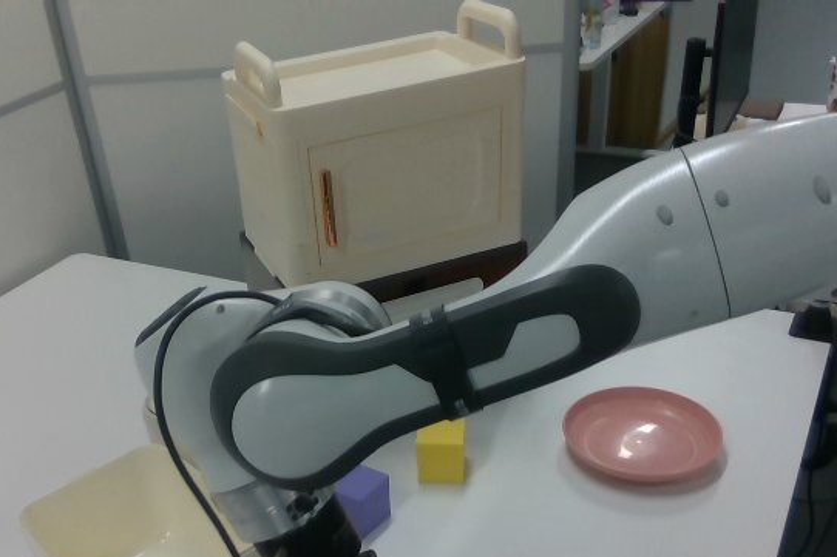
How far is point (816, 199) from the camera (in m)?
0.516
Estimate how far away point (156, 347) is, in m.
0.643
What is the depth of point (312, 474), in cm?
56.2
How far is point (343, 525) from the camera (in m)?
0.709
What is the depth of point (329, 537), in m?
0.696
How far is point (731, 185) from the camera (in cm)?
52.8
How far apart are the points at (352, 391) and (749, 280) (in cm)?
23.5
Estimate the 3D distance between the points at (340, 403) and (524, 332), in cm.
11.1
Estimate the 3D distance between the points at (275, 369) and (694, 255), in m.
0.246
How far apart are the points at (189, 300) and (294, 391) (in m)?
0.144
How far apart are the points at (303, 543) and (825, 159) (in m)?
0.418
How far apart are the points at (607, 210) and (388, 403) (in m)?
0.170
